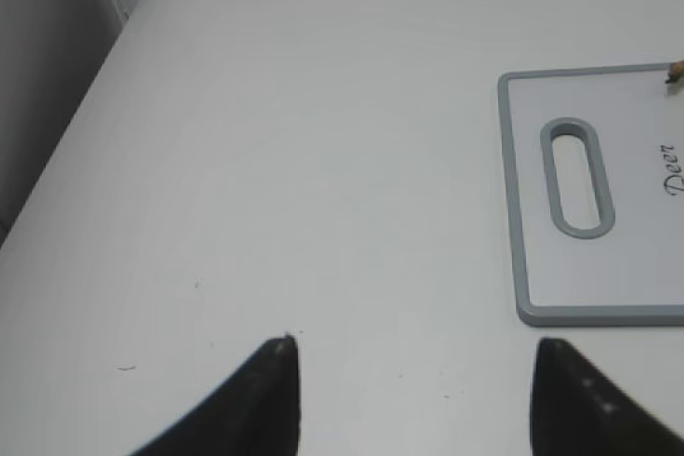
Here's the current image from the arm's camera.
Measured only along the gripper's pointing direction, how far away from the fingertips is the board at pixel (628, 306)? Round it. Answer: 0.23 m in the pointing direction.
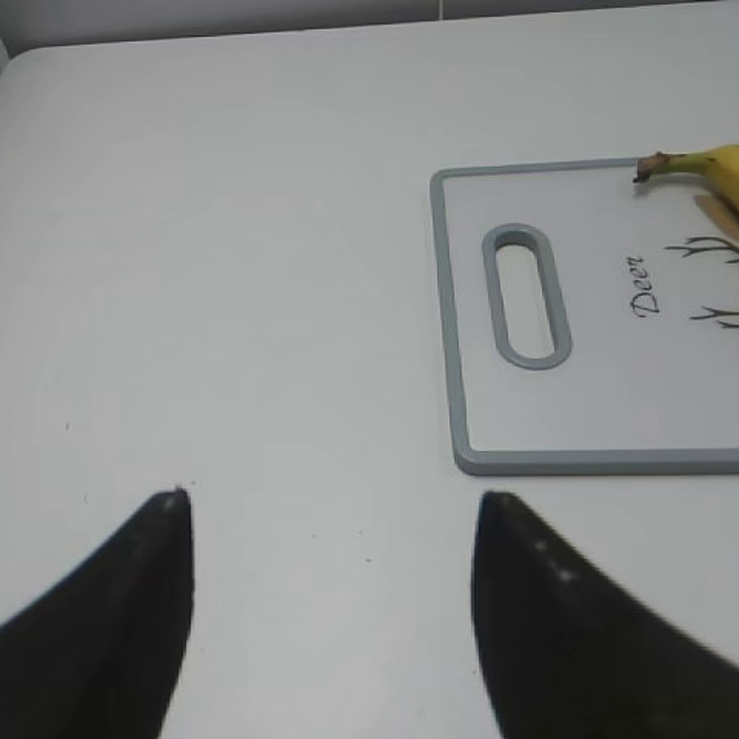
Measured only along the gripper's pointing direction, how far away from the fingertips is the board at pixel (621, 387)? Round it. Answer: 0.26 m in the pointing direction.
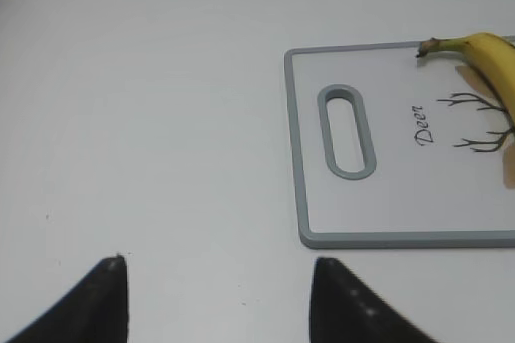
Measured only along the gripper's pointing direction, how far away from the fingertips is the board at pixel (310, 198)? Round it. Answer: 0.26 m in the pointing direction.
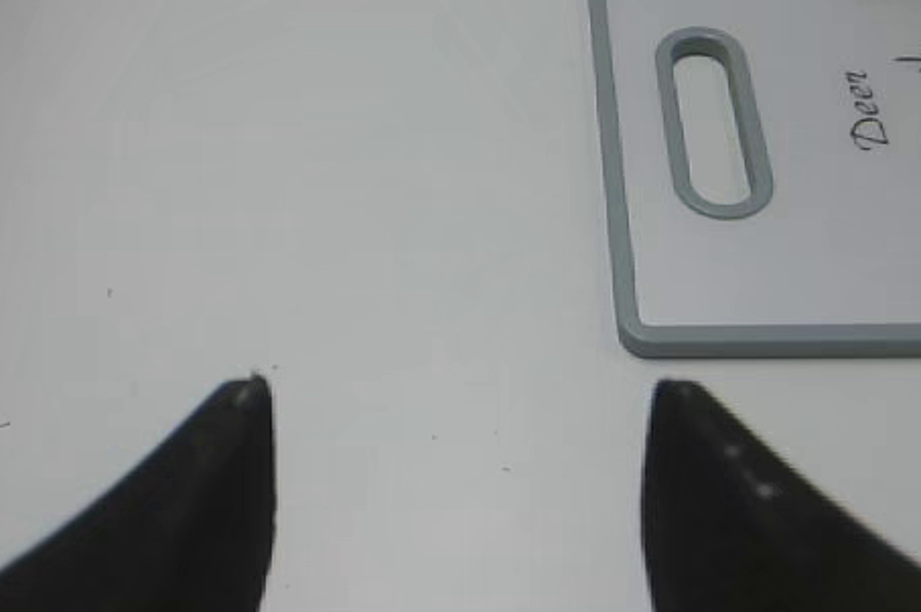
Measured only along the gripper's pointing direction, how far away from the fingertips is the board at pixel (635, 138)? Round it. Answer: 0.32 m in the pointing direction.
